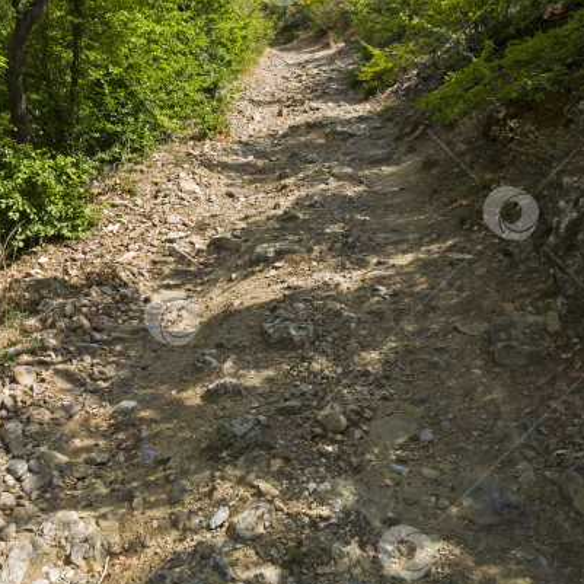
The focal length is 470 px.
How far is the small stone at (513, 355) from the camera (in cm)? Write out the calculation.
Edges: (491, 350), (530, 350)
Real span ≈ 35.1 cm
Span in the image = 530 - 491 = 39 px
Distance from the camera = focal length * real span / span in the image = 470 * 35.1 / 39 = 423.0 cm
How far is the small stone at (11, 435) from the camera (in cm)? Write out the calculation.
Edges: (11, 420), (15, 455)
Real span ≈ 31.1 cm
Span in the image = sqrt((15 - 11)^2 + (455 - 420)^2) = 35 px
Distance from the camera = focal length * real span / span in the image = 470 * 31.1 / 35 = 417.6 cm
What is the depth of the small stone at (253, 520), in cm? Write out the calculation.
Edges: (230, 536), (273, 508)
Real span ≈ 35.7 cm
Span in the image = sqrt((273 - 230)^2 + (536 - 508)^2) = 51 px
Distance from the camera = focal length * real span / span in the image = 470 * 35.7 / 51 = 329.0 cm
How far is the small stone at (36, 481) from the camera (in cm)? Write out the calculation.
Edges: (21, 487), (50, 475)
Real span ≈ 26.2 cm
Span in the image = sqrt((50 - 21)^2 + (487 - 475)^2) = 31 px
Distance from the camera = focal length * real span / span in the image = 470 * 26.2 / 31 = 397.2 cm
